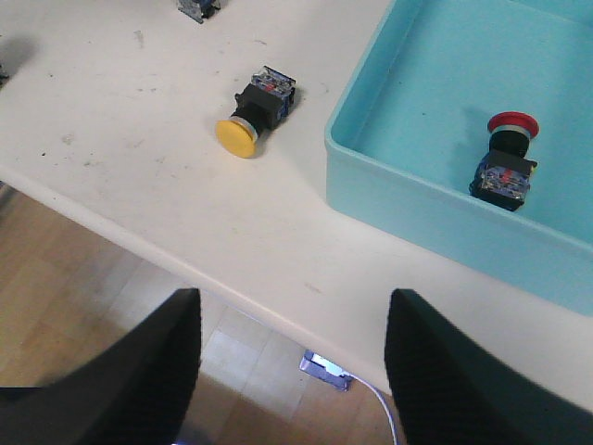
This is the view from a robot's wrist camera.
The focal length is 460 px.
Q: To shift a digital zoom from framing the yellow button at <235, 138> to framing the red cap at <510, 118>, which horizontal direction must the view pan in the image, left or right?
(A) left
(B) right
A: (B)
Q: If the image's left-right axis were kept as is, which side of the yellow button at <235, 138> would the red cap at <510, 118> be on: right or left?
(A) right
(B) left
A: (A)
